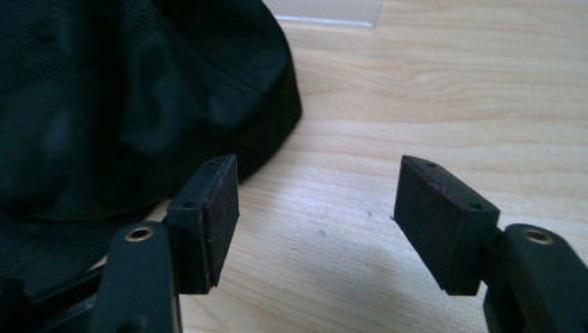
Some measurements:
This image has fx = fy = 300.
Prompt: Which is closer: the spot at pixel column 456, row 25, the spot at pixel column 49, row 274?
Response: spot at pixel column 49, row 274

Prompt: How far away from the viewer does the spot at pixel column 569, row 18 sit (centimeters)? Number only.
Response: 18.3

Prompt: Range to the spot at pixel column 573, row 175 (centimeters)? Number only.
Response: 12.9

